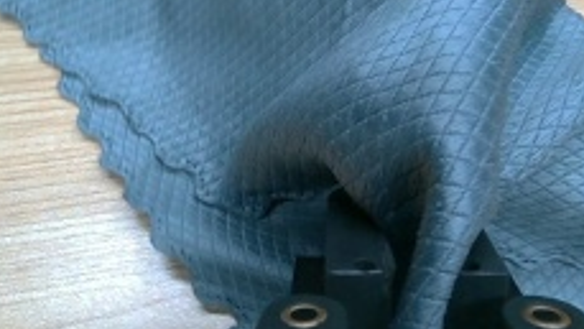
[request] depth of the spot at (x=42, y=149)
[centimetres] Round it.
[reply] 14
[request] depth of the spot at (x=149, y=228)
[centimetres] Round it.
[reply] 12
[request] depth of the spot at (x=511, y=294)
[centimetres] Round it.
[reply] 8
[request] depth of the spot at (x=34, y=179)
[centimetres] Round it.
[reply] 13
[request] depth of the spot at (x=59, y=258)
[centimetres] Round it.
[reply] 12
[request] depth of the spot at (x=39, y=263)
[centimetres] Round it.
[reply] 12
